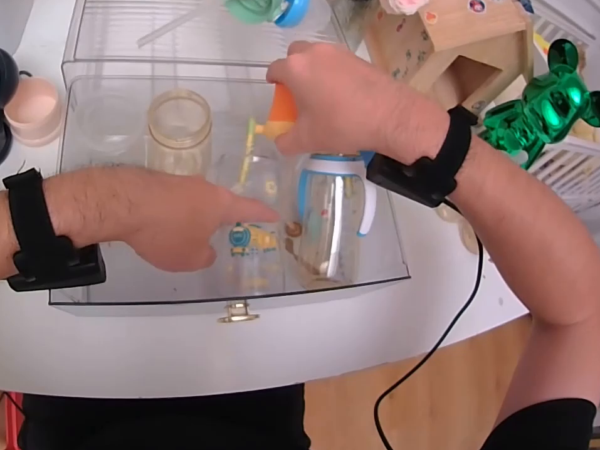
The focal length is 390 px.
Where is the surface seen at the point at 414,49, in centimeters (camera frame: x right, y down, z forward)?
(18.5, -25.5, 52.6)

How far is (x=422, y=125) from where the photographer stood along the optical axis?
250 millimetres

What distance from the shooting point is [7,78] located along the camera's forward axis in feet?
0.963

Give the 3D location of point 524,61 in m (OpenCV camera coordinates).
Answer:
(0.380, -0.239, 0.508)

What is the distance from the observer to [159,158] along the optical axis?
0.418 metres

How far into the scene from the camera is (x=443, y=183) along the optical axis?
0.265 metres

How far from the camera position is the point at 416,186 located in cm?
28.8

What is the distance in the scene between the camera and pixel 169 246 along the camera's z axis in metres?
0.226

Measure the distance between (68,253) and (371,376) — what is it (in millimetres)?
1117

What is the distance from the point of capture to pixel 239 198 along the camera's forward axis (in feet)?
0.956

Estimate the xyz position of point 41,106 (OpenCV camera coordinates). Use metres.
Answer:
(-0.300, -0.134, 0.360)

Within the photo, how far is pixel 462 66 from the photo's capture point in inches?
24.98

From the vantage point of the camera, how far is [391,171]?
0.996 ft
